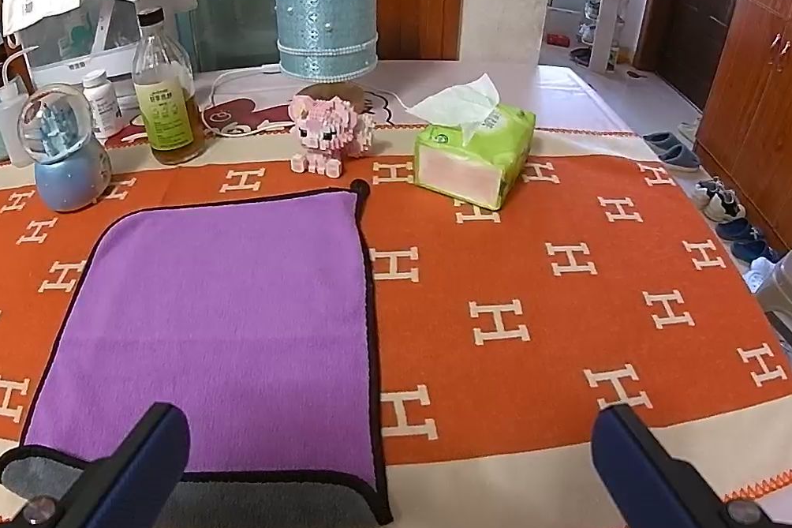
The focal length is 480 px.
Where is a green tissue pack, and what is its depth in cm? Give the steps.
Location: (473, 170)
Edges: (421, 132), (522, 164)
Span in pixels = √((522 − 421)² + (164 − 132)²) = 106 px
Physical span ≈ 11.0 cm
Depth = focal length × physical span ÷ span in pixels = 480 × 11.0 ÷ 106 = 49.8 cm
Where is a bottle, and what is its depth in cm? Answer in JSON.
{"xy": [162, 77], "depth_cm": 47.8}
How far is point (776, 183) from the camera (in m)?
1.47
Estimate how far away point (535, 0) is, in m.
0.74
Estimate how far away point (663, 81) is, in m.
2.76
